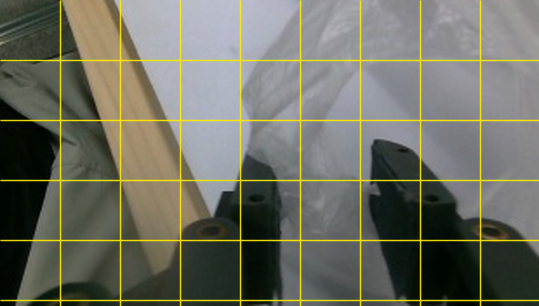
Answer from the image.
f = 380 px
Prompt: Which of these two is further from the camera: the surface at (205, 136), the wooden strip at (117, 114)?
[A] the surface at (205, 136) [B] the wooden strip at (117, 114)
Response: B

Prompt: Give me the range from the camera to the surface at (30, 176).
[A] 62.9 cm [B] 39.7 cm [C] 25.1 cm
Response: C

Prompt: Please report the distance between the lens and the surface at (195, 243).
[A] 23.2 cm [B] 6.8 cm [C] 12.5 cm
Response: B

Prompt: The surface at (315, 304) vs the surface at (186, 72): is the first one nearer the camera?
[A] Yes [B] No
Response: A

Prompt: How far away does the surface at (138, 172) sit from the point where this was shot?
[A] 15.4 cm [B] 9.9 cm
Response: A

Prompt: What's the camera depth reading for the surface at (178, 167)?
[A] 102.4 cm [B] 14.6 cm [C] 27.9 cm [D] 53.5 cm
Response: B

